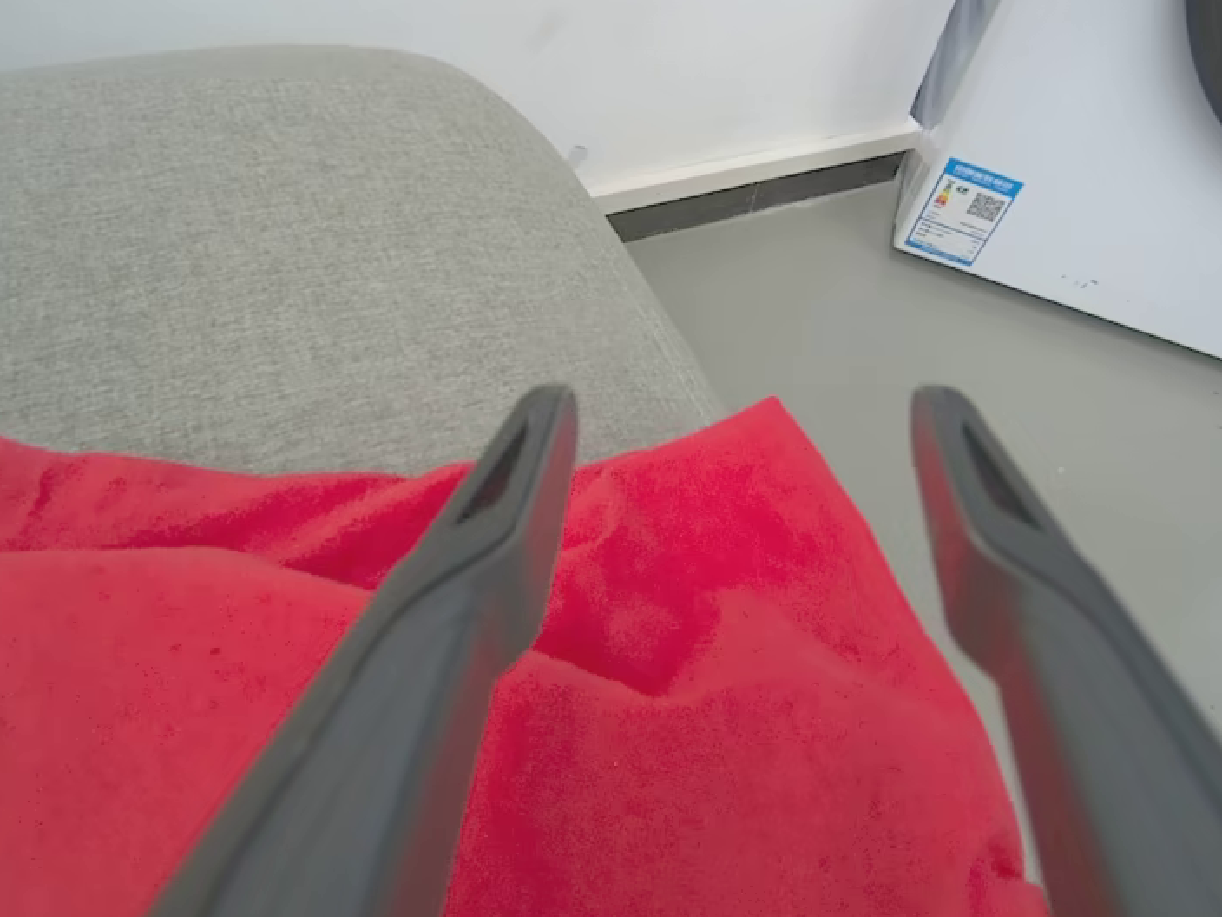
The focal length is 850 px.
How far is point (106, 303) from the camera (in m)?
0.221
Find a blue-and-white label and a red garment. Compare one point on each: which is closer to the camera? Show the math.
Blue-and-white label: at (972, 193), depth ≈ 78.2 cm
Red garment: at (0, 711), depth ≈ 12.8 cm
Depths: 12.8 < 78.2
Closer: red garment
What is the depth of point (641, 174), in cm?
71.7
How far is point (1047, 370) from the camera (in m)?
0.808
